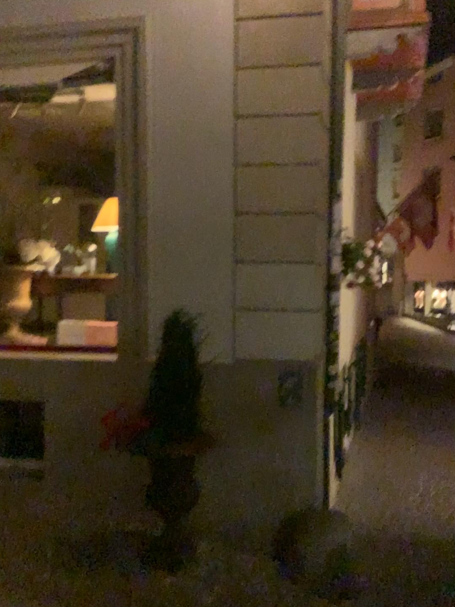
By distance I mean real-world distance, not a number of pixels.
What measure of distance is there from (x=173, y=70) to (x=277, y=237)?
1317 mm

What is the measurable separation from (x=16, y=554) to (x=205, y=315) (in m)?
1.81

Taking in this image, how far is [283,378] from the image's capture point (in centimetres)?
437

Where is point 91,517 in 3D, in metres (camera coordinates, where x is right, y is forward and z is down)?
(-0.89, 4.49, 1.40)

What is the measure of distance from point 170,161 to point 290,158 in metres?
0.80

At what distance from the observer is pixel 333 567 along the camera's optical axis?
4.14 metres

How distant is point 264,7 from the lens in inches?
169

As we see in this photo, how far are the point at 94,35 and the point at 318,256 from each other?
2.13 metres

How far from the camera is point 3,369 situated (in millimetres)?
4790

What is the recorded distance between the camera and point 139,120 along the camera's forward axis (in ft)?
14.8

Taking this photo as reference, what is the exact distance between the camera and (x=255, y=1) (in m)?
4.31

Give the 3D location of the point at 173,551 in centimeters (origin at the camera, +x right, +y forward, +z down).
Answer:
(-32, 411, 149)

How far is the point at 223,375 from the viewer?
444 cm

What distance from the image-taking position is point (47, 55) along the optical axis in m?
4.61

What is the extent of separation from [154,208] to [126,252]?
36cm

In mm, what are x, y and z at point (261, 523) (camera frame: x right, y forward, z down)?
(225, 4468, 1440)

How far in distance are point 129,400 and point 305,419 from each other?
1.21 meters

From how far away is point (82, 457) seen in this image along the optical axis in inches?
185
